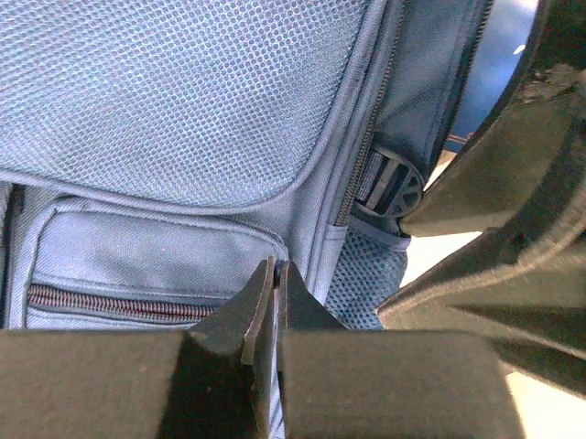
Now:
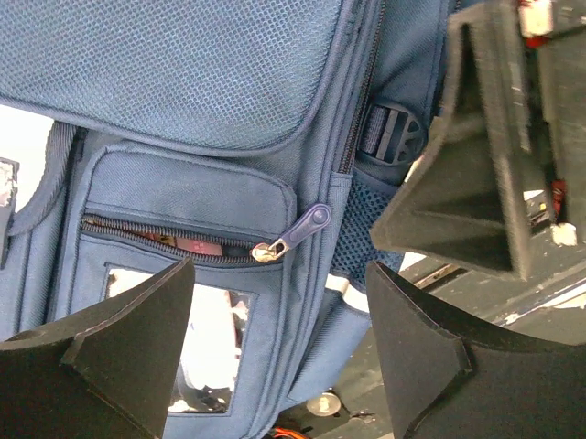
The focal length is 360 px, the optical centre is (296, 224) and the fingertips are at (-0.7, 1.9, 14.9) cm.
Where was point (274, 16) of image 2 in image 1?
[268, 57]
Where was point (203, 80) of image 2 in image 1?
[178, 130]
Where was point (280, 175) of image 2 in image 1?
[270, 229]
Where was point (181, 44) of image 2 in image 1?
[148, 87]
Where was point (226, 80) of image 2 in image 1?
[207, 131]
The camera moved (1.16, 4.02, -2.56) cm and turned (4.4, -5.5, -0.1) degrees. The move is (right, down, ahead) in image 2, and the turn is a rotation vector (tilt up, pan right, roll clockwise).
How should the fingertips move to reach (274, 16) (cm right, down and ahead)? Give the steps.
Same point in image 1: (268, 57)
Lens distortion: small
Corrected for the turn = (268, 57) rotated by (-4.4, 5.5, 0.1) degrees = (303, 90)
Disparity in y = 90 - 16 = 74 px
Pixels from centre = 90 - 224 = -134 px
Depth = (focal length · move down - pixels from centre · move ahead) / disparity = (360 · 4.02 - (-134) · (-2.56)) / 74 = (1447.2 - 343.04) / 74 = 1104.16 / 74 = 14.9 cm
Right of the camera = (x - centre x) · depth / focal length = (274 - 296) · 14.9 / 360 = -0.9 cm
Down from the camera = (y - centre y) · depth / focal length = (16 - 224) · 14.9 / 360 = -8.6 cm
From the fingertips = (right, down, depth) - fingertips = (-0.9, -8.6, 14.9) - (-0.7, 1.9, 14.9) = (-0.2, -10.5, 0.0) cm
Would the fingertips close on that exact spot? no
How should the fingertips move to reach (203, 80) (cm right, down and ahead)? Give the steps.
Same point in image 1: (178, 130)
Lens distortion: small
Corrected for the turn = (178, 130) rotated by (-4.4, 5.5, 0.1) degrees = (217, 161)
Disparity in y = 161 - 80 = 81 px
Pixels from centre = 161 - 224 = -63 px
Depth = (focal length · move down - pixels from centre · move ahead) / disparity = (360 · 4.02 - (-63) · (-2.56)) / 81 = (1447.2 - 161.28) / 81 = 1285.92 / 81 = 15.9 cm
Right of the camera = (x - centre x) · depth / focal length = (203 - 296) · 15.9 / 360 = -4.1 cm
Down from the camera = (y - centre y) · depth / focal length = (80 - 224) · 15.9 / 360 = -6.4 cm
From the fingertips = (right, down, depth) - fingertips = (-4.1, -6.4, 15.9) - (-0.7, 1.9, 14.9) = (-3.4, -8.3, 1.0) cm
Would the fingertips close on that exact spot? no
